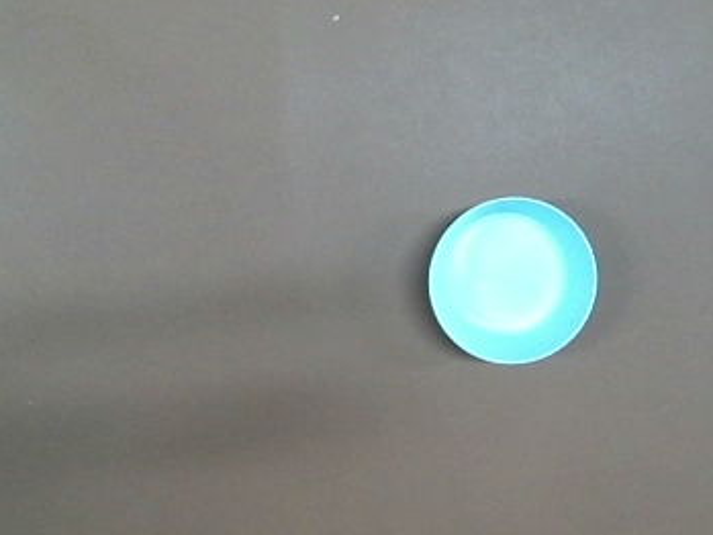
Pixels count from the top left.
How far is the spot at (82,158) from where the picture was taken? I need it in centimeters. Format: JSON

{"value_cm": 60.4}

Judging from the image, how far is the spot at (80,309) from the spot at (317,203)? I need it in centimeters. Format: JSON

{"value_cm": 20.1}

Estimate the camera's range to the spot at (1,231). I need it in centimeters. Format: JSON

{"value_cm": 61.3}

depth from camera for the spot at (80,309)
I need it in centimeters. Format: JSON

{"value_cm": 61.8}

